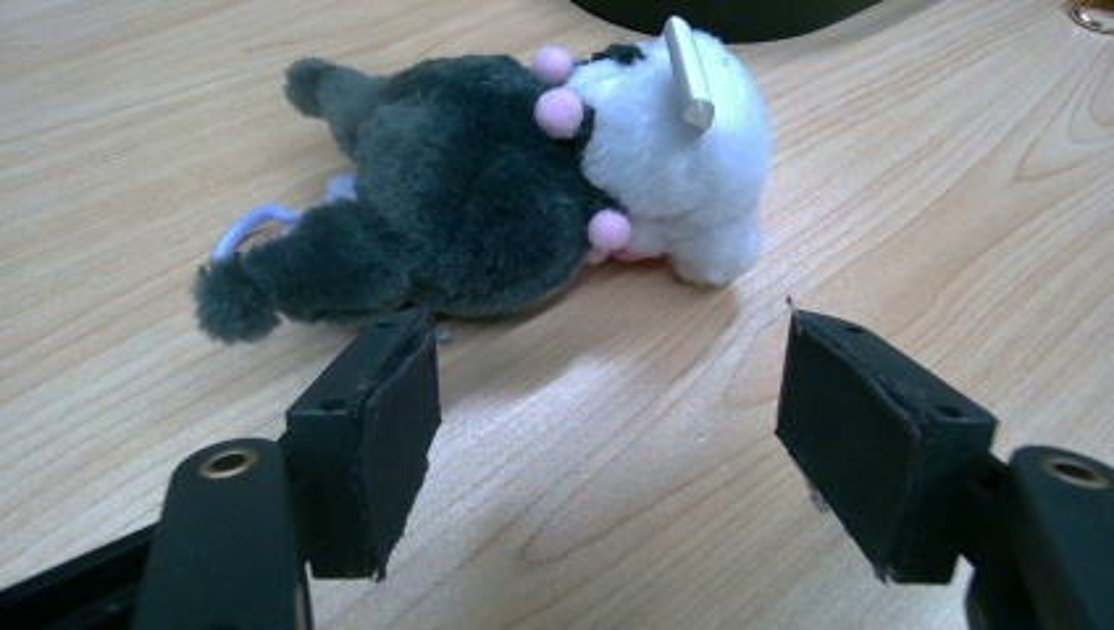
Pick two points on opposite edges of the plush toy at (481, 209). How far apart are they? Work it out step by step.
True span ≈ 6.1 cm
Edge pixels: (465, 57), (492, 313)
Span in pixels = √((492 - 465)² + (313 - 57)²) = 257 px
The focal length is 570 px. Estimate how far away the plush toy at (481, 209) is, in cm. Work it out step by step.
Depth = focal length · true span / span in pixels = 570 · 6.1 / 257 = 13.5 cm
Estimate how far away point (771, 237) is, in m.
0.166
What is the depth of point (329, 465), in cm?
6.7
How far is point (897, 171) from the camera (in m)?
0.180
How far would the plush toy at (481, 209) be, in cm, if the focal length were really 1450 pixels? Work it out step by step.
Depth = focal length · true span / span in pixels = 1450 · 6.1 / 257 = 34.4 cm
